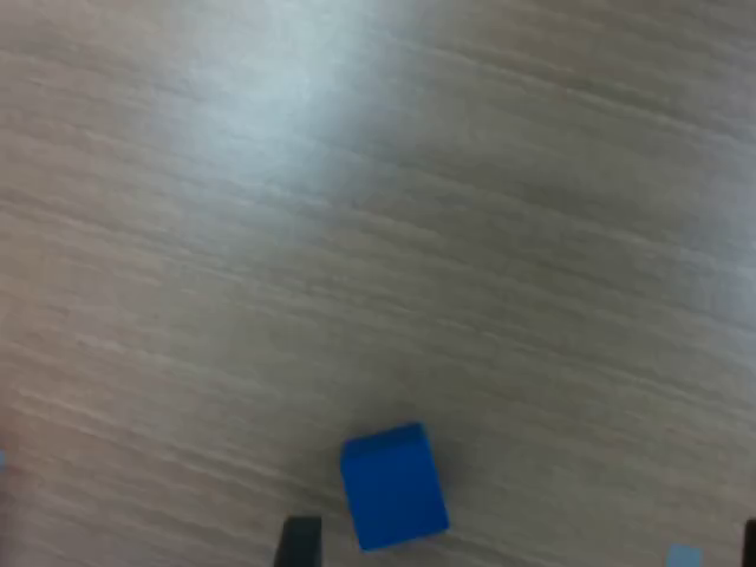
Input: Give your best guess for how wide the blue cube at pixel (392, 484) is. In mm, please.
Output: Around 25 mm
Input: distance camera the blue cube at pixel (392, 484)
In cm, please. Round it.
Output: Around 20 cm
